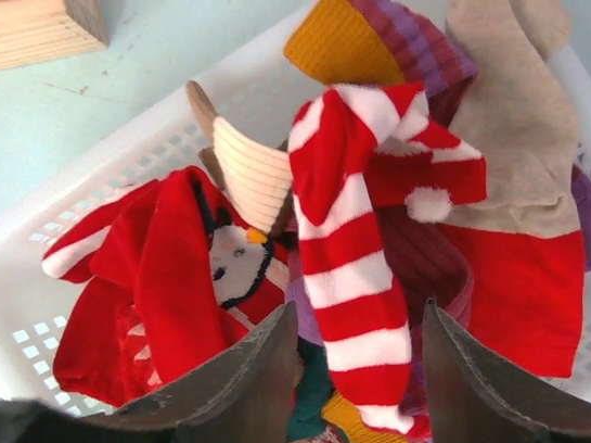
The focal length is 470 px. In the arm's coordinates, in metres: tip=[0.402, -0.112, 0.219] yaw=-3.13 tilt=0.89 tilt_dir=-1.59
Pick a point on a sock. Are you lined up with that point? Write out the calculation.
Sock: at (358, 118)
Spot straight below the gripper: (356, 303)
Gap right in the image: about 0.001 m
Gap up in the image: about 0.071 m
Image right, in the arm's axes = (cos(yaw), sin(yaw)) = (cos(-3.13), sin(-3.13)) = (-1.000, -0.012)
Image up, in the arm's axes = (-sin(yaw), cos(yaw)) = (0.012, -1.000)
Move = gap right * image right + gap up * image up = 0.001 * (-1.000, -0.012) + 0.071 * (0.012, -1.000) = (0.000, -0.071) m
New position = tip + move = (0.402, -0.112) + (0.000, -0.071) = (0.402, -0.183) m
Length of the move = sqrt(0.000^2 + (-0.071)^2) = 0.071 m
Lined up (within 0.02 m)? 0.071 >= 0.02, so no
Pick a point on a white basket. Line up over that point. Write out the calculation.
White basket: at (10, 304)
Spot straight below the gripper: (356, 303)
Gap right in the image: about -0.188 m
Gap up in the image: about -0.009 m
Image right, in the arm's axes = (cos(yaw), sin(yaw)) = (cos(-3.13), sin(-3.13)) = (-1.000, -0.012)
Image up, in the arm's axes = (-sin(yaw), cos(yaw)) = (0.012, -1.000)
Move = gap right * image right + gap up * image up = -0.188 * (-1.000, -0.012) + (-0.009) * (0.012, -1.000) = (0.188, 0.011) m
New position = tip + move = (0.402, -0.112) + (0.188, 0.011) = (0.590, -0.101) m
Length of the move = sqrt(0.188^2 + 0.011^2) = 0.188 m
Already lined up (within 0.02 m)? 0.188 >= 0.02, so no
